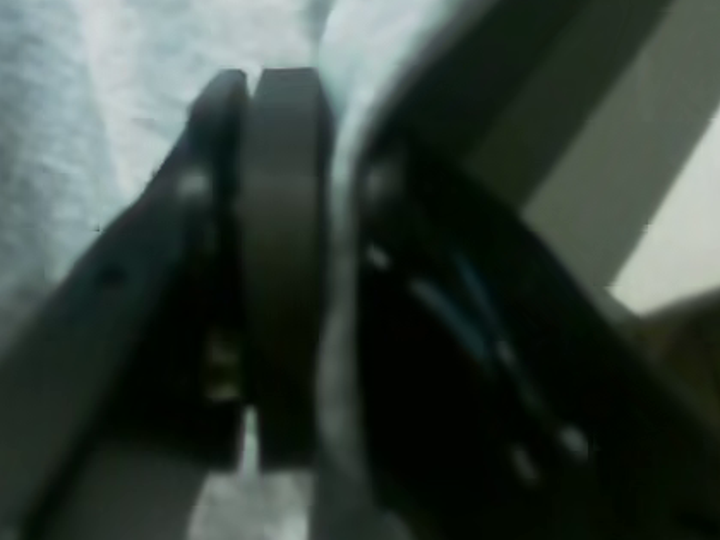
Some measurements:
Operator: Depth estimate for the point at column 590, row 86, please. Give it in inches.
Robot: 4
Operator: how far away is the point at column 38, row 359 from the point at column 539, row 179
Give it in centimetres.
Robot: 6
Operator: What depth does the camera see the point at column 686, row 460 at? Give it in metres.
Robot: 0.06
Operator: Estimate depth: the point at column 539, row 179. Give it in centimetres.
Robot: 11
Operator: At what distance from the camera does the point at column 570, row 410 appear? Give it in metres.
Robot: 0.07
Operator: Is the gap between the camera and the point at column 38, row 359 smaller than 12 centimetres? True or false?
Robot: true
